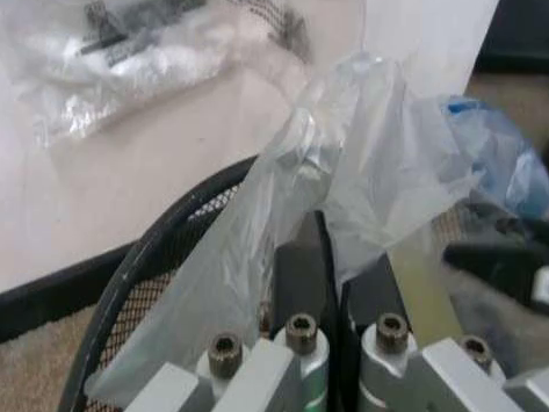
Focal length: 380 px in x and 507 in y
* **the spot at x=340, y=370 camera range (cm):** 9.9
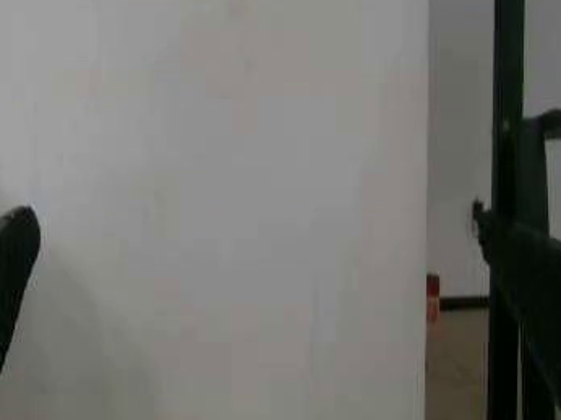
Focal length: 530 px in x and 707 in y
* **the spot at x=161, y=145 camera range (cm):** 50.4
